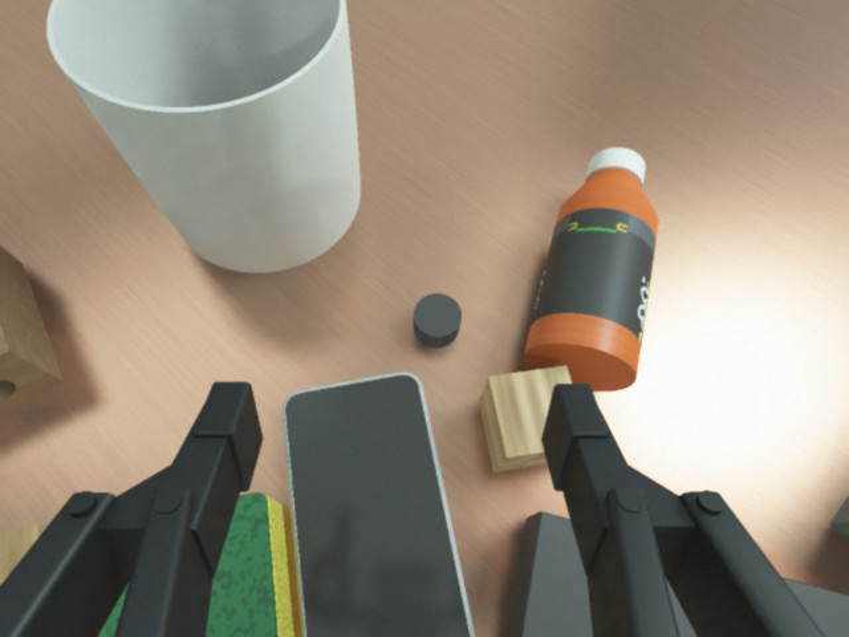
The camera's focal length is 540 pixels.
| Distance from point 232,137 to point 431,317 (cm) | 12.2 |
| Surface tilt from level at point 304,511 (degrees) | 0 |
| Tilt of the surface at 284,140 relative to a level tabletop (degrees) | 89 |
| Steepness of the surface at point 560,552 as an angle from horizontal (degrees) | 0 |
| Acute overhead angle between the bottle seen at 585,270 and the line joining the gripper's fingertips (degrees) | 73 |
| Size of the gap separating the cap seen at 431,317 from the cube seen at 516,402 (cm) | 3.3 |
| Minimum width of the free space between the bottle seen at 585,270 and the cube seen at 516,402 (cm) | 0.4 |
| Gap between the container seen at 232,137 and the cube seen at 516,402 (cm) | 11.7 |
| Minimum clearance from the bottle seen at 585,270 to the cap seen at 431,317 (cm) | 3.4 |
